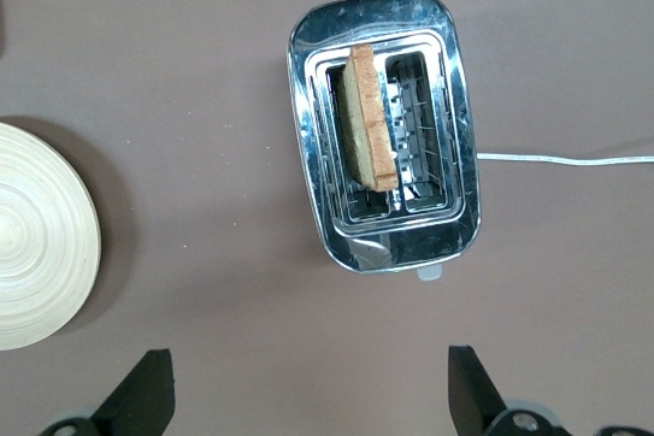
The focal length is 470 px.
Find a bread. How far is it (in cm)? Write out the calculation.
Pixel: (366, 117)
Edge pixels: (350, 53), (377, 192)
Size in pixels = √((377 - 350)² + (192 - 53)²) = 142 px
True size ≈ 10.4 cm
Depth = focal length × true size / size in pixels = 470 × 10.4 / 142 = 34.4 cm
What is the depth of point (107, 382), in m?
0.65
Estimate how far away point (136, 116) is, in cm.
59.6
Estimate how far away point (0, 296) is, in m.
0.61
